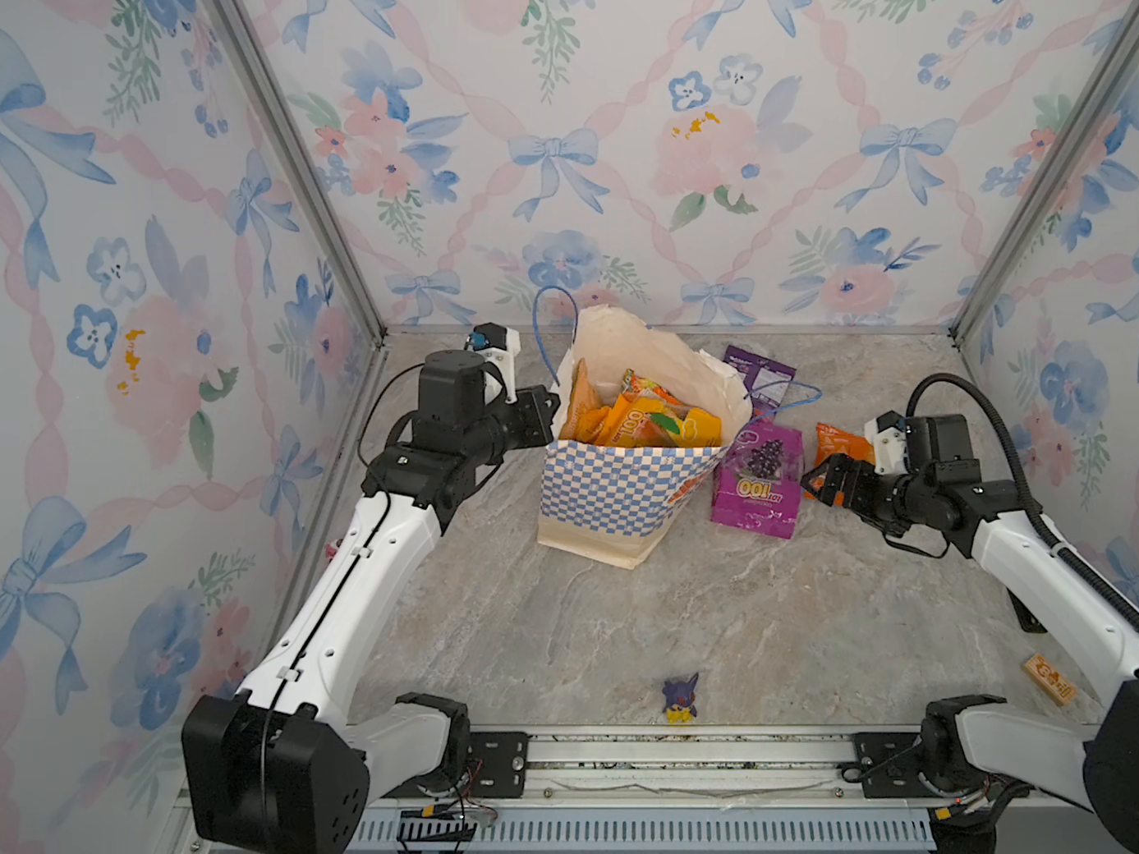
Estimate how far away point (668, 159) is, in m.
0.994
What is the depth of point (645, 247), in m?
1.120
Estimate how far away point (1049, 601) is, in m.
0.510
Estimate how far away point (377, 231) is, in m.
1.090
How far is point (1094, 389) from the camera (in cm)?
92.0
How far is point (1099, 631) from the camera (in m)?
0.464
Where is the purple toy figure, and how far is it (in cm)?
(679, 696), 75.8 cm
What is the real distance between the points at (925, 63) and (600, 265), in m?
0.604
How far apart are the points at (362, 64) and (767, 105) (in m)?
0.594
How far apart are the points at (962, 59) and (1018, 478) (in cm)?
64.3
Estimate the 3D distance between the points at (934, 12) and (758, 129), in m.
0.268
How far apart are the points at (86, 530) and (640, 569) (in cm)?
64.3
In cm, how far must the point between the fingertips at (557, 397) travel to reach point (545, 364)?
4.6
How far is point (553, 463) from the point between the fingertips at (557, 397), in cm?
8.7
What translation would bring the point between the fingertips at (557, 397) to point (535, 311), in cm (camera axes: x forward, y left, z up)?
-4.3, 2.1, 10.5
